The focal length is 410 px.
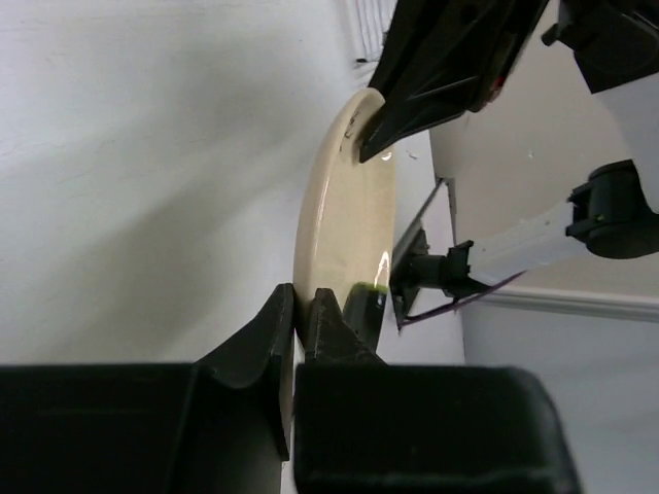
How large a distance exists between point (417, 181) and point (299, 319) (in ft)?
2.299

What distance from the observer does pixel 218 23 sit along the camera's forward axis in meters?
0.336

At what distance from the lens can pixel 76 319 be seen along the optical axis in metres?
0.246

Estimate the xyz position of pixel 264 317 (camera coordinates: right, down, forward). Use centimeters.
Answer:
(-1.6, 1.8, 10.9)

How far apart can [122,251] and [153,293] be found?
4.0cm

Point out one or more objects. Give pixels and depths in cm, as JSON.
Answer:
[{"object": "plate", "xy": [345, 206], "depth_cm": 19.5}]

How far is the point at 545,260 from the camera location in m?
0.540

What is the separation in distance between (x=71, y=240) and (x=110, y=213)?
3.0cm

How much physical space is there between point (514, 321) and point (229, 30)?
0.999 meters

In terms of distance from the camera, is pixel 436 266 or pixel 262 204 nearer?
pixel 262 204

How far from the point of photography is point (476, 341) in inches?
45.60

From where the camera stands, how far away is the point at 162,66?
0.955 ft

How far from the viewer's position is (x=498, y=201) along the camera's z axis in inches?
36.92

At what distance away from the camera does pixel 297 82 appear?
0.434 m

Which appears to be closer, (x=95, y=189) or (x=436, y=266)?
(x=95, y=189)

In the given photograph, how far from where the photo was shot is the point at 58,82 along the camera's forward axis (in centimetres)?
23.3

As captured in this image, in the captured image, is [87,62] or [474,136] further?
[474,136]

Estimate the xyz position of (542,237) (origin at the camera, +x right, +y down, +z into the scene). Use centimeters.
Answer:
(28.4, -1.8, 51.8)
